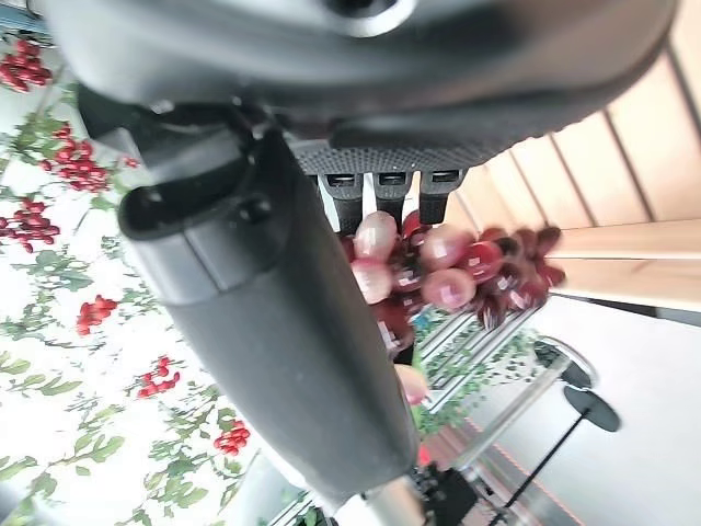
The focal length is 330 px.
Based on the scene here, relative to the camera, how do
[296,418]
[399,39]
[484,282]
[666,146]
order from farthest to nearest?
[666,146], [484,282], [296,418], [399,39]

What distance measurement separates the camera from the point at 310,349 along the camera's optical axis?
6.4 centimetres

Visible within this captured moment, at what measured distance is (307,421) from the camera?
0.223 feet

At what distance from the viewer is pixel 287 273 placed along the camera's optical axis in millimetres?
59

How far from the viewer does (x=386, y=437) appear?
8.0 cm

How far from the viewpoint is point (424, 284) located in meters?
0.154

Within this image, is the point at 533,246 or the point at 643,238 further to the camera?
the point at 643,238

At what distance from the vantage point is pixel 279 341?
0.061m

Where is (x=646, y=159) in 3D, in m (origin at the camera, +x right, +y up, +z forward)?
(0.298, 0.106, 0.339)

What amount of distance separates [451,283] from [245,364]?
0.107 meters

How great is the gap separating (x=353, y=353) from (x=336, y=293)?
1.4 centimetres

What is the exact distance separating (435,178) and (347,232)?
5.0 cm

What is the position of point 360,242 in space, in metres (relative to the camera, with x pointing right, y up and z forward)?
(0.006, 0.012, 0.159)

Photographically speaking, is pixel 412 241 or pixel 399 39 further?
pixel 412 241

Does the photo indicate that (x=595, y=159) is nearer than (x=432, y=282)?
No

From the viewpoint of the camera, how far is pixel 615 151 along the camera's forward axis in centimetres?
35.9

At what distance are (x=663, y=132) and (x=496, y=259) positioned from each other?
0.304 meters

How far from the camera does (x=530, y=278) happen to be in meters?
0.156

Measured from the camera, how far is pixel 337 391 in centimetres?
6.9

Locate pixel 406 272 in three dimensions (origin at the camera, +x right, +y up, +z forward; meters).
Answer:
(0.028, -0.002, 0.159)

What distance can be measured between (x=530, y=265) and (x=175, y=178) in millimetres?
150

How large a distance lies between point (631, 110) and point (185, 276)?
1.389 ft

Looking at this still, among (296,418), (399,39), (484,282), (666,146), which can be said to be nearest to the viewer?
(399,39)
